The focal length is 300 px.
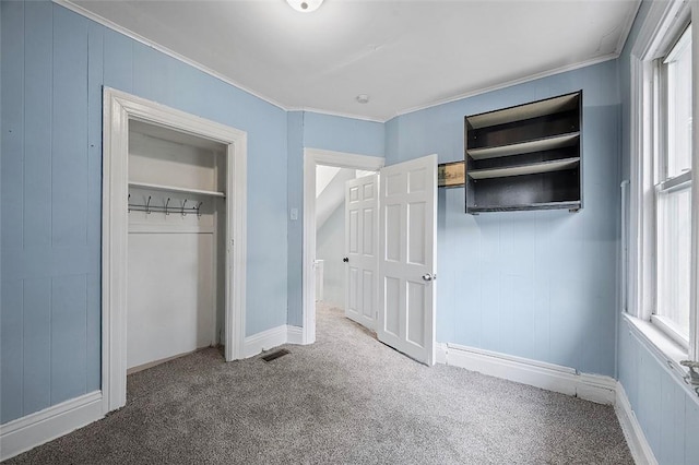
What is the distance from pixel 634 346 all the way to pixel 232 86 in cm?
340

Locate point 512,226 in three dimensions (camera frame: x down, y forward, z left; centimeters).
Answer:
(-5, 246, -133)

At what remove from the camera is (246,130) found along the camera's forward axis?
2.76m

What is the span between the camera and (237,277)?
8.87ft

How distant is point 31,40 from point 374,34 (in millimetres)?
1886

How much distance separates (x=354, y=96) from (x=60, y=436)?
3141mm

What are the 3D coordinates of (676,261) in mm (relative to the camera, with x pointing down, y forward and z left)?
(142, 1478, -1606)

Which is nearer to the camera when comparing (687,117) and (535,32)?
(687,117)

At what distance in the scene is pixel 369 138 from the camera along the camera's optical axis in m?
3.34

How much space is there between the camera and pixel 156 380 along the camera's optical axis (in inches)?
92.4

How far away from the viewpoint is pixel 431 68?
2307 millimetres

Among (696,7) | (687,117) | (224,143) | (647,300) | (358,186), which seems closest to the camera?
(696,7)

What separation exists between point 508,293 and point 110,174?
3008 mm

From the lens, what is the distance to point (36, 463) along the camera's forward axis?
1.50 meters

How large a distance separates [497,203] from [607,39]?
1.23 m

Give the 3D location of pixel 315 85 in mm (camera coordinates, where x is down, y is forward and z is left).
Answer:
(-1285, 2633, 301)

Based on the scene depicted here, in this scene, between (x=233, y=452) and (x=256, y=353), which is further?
(x=256, y=353)

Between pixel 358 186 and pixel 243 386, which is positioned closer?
pixel 243 386

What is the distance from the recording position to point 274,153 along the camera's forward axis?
304 centimetres

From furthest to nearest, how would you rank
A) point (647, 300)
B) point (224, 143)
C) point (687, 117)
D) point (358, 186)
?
point (358, 186) > point (224, 143) > point (647, 300) > point (687, 117)

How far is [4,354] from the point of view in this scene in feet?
5.00

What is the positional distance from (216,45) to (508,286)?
286 cm

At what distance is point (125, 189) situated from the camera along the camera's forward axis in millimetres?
1966
